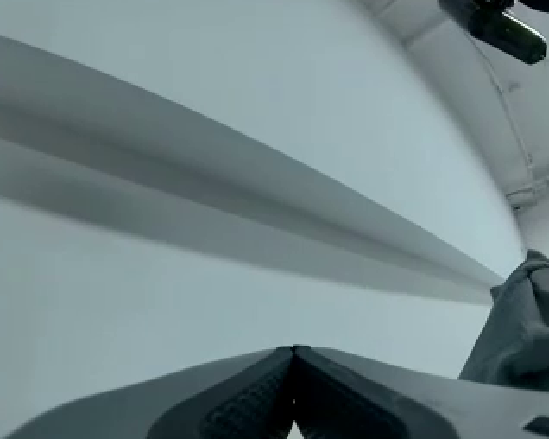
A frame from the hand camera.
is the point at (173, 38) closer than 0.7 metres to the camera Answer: yes
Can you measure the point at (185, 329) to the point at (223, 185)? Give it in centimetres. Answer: approx. 26.5 centimetres
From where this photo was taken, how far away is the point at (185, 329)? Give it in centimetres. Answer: approx. 37.4 centimetres
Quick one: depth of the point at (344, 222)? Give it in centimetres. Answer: approx. 62.2 centimetres
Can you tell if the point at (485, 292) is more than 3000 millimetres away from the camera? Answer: no
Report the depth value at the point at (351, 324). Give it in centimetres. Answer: approx. 57.2 centimetres
